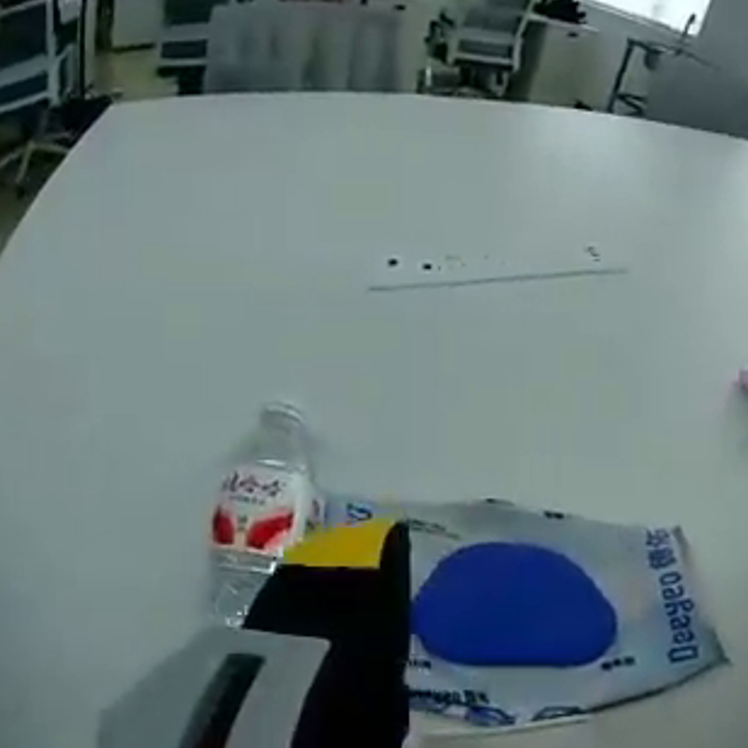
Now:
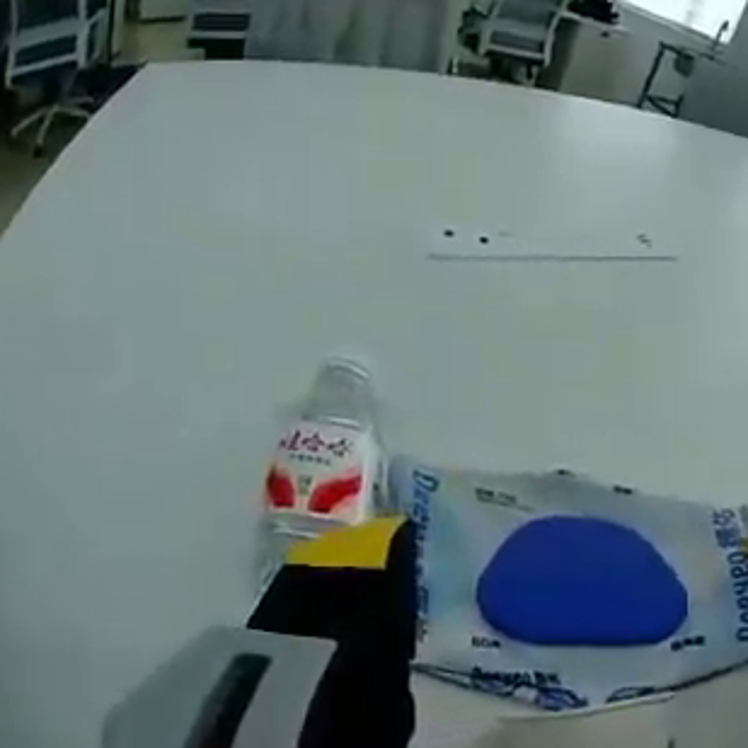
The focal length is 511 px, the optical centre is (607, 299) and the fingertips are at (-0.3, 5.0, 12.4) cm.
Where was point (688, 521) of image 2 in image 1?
[620, 544]
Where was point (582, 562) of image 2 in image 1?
[511, 587]
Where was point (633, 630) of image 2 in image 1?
[561, 651]
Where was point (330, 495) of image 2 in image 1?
[264, 532]
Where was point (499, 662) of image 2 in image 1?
[430, 681]
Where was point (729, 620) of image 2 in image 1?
[661, 641]
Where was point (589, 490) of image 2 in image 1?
[518, 516]
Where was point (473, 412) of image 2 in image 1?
[409, 444]
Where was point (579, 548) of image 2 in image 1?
[509, 573]
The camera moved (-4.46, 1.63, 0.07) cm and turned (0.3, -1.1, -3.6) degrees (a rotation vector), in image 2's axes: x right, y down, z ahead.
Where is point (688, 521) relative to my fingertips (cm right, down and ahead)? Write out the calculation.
Match in image 1: (620, 544)
Lens distortion: too large to triangulate
Depth ≈ 28.3 cm
Right of the camera ≈ 4.9 cm
Down from the camera ≈ 13.3 cm
Offset = (right, down, depth) - fingertips = (4.9, 13.3, 28.3) - (-0.3, 5.0, 12.4) = (5.2, 8.3, 15.9) cm
Between the fingers? no
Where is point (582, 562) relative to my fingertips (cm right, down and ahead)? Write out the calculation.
Match in image 1: (511, 587)
Lens distortion: too large to triangulate
Depth ≈ 24.1 cm
Right of the camera ≈ -1.3 cm
Down from the camera ≈ 13.7 cm
Offset = (right, down, depth) - fingertips = (-1.3, 13.7, 24.1) - (-0.3, 5.0, 12.4) = (-1.0, 8.7, 11.7) cm
Between the fingers? no
